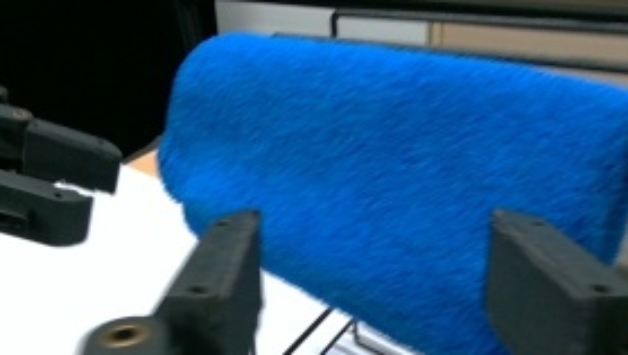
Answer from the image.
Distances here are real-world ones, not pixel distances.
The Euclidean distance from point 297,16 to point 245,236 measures 66.6 inches.
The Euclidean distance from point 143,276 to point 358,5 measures 35.2 inches.
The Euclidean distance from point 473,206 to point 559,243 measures 1.9 inches.
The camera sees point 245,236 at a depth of 3.6 inches.
